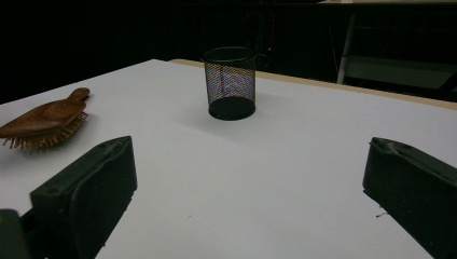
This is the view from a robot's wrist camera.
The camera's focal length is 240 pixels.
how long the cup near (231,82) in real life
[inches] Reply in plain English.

I'd say 5.0 inches.

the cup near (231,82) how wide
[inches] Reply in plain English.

I'd say 3.0 inches.

